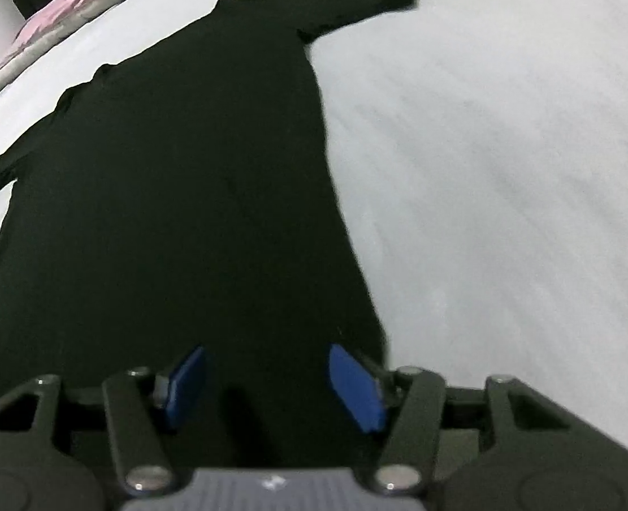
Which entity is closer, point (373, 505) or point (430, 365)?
point (373, 505)

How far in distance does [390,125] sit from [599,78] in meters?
0.146

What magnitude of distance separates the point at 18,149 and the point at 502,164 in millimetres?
622

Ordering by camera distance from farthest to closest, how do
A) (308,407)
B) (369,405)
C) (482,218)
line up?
(482,218)
(308,407)
(369,405)

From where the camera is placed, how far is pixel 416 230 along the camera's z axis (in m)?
0.193

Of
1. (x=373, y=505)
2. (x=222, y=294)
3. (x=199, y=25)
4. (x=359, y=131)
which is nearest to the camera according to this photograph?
(x=373, y=505)

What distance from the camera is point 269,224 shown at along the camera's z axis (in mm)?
225

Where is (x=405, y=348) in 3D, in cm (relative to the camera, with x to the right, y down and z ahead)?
(3.7, 3.7, 16.4)

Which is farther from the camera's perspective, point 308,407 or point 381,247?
point 381,247

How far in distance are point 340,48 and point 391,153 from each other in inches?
5.49

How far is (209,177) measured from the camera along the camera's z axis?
267mm

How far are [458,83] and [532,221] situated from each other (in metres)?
0.115

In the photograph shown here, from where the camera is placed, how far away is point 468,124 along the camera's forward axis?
219mm

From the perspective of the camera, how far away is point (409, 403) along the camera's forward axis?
8.2 cm

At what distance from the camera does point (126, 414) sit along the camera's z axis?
72 mm

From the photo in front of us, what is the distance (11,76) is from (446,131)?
143.7cm

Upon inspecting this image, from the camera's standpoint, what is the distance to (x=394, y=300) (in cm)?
17.8

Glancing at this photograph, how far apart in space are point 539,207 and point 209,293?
0.170 metres

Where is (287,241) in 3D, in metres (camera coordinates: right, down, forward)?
(-0.013, -0.007, 0.214)

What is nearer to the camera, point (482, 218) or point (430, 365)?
point (430, 365)

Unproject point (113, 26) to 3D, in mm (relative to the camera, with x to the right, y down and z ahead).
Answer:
(-424, -499, 734)

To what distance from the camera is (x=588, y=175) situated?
0.173 m

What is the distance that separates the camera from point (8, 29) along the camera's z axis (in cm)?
177.3
